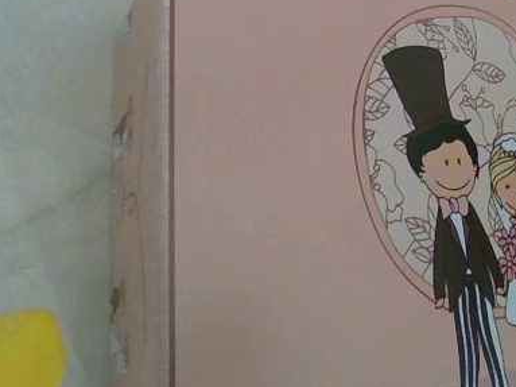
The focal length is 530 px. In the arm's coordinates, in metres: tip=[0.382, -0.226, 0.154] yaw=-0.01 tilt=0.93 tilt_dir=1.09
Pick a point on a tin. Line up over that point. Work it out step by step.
Tin: at (267, 215)
Spot straight below the gripper: (218, 331)
Error right in the picture ≈ 0.013 m
Error up in the picture ≈ 0.030 m
Picture right, in the arm's axes = (cos(yaw), sin(yaw)) = (cos(-0.01), sin(-0.01)) = (1.000, -0.010)
Picture up, in the arm's axes = (-sin(yaw), cos(yaw)) = (0.010, 1.000)
Move = error right × picture right + error up × picture up = 0.013 × (1.000, -0.010) + 0.030 × (0.010, 1.000) = (0.013, 0.030) m
Target = tip + move = (0.382, -0.226) + (0.013, 0.030) = (0.395, -0.196) m
Length of the move = √(0.013² + 0.030²) = 0.033 m
Lined up before moving (within 0.02 m)? 0.033 ≥ 0.02, so no
